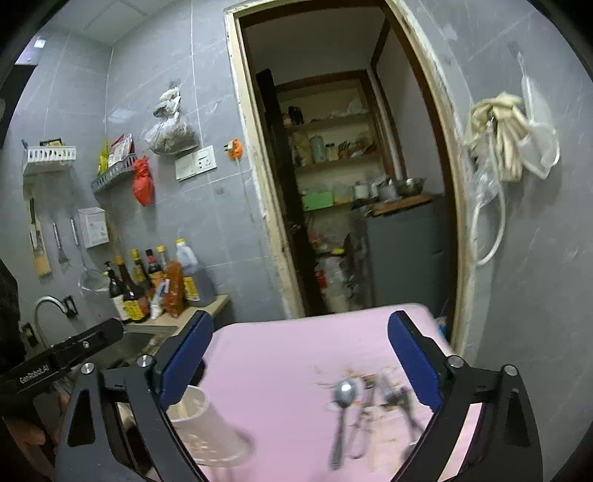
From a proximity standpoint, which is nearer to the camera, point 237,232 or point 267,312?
point 237,232

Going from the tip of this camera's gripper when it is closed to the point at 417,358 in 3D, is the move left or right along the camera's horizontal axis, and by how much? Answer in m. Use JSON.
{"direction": "right", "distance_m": 0.044}

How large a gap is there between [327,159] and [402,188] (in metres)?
0.88

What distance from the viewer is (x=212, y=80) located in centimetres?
62.1

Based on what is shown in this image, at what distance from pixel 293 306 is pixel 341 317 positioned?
0.36 metres

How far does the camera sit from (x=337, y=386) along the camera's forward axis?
1.066ft

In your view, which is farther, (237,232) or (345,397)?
(237,232)

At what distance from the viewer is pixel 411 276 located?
1.10 m

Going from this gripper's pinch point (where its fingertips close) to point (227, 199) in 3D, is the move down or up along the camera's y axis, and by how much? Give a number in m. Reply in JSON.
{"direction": "up", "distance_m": 0.209}

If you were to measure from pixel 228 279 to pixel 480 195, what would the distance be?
2.960 feet

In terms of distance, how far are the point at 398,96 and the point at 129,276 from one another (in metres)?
1.84

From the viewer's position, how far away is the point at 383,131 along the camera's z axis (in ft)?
5.37

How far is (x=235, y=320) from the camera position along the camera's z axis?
85.7 centimetres

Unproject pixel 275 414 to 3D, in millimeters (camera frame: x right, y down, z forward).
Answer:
(-35, 262, 294)

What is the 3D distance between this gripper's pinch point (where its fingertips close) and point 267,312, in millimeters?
740

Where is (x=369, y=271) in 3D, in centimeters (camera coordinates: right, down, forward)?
(38.6, 11.5, 118.9)

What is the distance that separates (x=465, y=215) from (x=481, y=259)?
0.18m

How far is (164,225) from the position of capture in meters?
0.79

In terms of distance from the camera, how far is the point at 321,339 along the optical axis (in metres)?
0.45

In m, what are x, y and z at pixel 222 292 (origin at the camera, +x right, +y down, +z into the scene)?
(-0.287, 0.162, 0.831)

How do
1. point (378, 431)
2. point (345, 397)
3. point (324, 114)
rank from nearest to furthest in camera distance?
point (378, 431) < point (345, 397) < point (324, 114)

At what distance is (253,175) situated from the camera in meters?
0.71

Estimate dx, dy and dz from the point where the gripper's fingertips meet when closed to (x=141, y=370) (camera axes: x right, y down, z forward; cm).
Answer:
(-5.6, 0.6, -7.2)

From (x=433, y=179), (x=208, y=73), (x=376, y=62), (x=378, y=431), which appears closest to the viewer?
(x=378, y=431)

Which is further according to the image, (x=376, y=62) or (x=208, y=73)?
(x=376, y=62)

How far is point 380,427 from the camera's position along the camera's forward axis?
22.6 cm

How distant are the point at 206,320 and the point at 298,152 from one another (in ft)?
6.42
